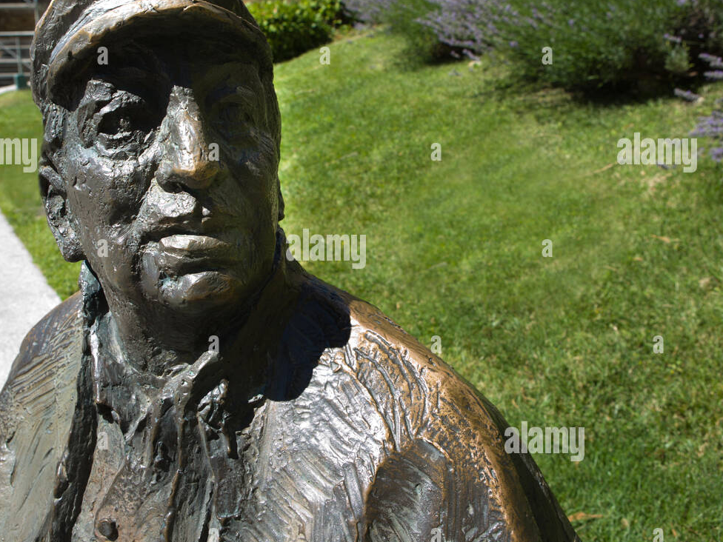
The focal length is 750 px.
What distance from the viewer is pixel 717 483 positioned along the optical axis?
127 inches

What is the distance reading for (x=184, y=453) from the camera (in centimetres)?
148

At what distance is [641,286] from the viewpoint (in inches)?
178

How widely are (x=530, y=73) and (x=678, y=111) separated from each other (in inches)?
72.6

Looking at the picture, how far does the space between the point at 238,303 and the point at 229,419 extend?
233 millimetres

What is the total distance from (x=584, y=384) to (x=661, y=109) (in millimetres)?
3229

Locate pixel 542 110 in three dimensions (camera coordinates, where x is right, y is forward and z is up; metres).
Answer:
(1.67, 7.09, 1.49)

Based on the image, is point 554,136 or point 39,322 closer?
point 39,322

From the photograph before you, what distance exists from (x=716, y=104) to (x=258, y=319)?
5307 millimetres

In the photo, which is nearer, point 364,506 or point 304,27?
point 364,506

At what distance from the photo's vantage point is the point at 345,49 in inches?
433

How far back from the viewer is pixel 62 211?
1.59 metres

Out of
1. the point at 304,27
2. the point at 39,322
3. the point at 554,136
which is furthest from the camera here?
the point at 304,27

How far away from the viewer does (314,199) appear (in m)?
6.60

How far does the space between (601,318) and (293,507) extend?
10.9ft

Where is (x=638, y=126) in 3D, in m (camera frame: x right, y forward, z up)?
(2.20, 6.12, 1.15)

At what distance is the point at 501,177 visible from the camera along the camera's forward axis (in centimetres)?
620

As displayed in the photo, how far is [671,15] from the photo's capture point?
640cm

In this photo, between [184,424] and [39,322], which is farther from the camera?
[39,322]

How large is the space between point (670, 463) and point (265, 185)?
2.67 m

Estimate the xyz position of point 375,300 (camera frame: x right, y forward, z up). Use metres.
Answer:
(0.09, 5.01, -0.20)

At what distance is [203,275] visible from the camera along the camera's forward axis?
1331 millimetres

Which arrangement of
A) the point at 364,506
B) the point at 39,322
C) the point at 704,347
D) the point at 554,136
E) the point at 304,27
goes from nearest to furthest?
1. the point at 364,506
2. the point at 39,322
3. the point at 704,347
4. the point at 554,136
5. the point at 304,27
